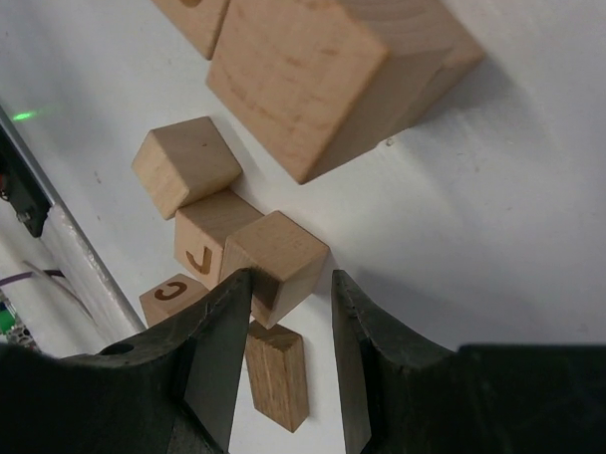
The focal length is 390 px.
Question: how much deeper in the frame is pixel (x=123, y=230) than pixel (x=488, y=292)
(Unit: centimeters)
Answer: It's 15 centimeters farther away.

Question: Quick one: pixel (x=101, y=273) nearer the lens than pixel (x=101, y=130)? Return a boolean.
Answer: False

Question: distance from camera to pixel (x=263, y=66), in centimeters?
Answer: The depth is 7 centimeters.

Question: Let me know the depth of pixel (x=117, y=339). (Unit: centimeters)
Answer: About 37 centimeters from the camera.

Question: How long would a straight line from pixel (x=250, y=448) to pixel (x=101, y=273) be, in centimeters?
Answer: Looks like 19 centimeters.

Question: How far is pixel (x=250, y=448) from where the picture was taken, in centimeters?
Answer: 29 centimeters, roughly.

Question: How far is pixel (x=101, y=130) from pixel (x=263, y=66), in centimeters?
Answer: ~21 centimeters

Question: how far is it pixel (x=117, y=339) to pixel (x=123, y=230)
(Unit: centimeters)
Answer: That's roughly 15 centimeters.

